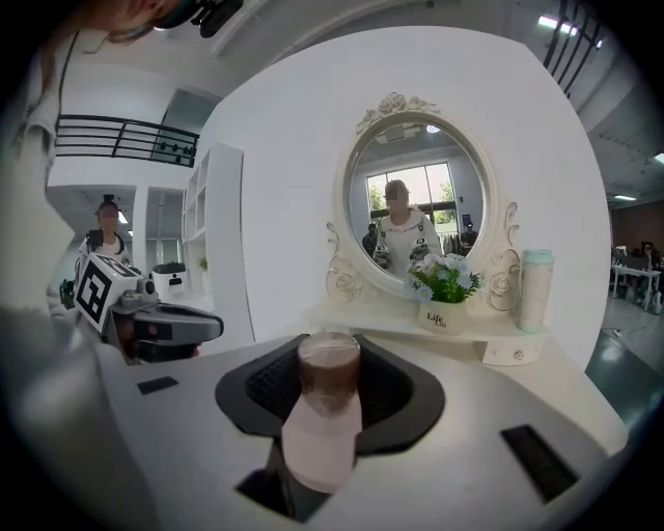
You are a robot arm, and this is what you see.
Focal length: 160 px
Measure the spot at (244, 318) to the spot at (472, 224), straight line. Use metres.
1.212

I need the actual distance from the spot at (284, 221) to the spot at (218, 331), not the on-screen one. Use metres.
0.633

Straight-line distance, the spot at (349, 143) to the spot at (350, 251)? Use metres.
0.393

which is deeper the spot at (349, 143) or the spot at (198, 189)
spot at (198, 189)

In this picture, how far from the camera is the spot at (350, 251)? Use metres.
0.526

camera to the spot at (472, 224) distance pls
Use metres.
0.345

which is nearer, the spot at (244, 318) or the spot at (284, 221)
spot at (284, 221)

